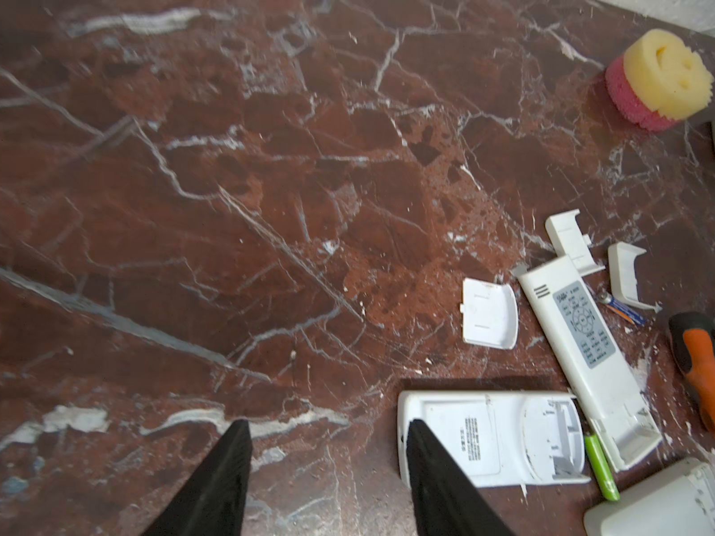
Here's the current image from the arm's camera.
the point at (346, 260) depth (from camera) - 23 cm
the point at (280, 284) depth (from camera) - 21 cm
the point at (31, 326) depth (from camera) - 16 cm
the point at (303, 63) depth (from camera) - 27 cm
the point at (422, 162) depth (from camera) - 28 cm
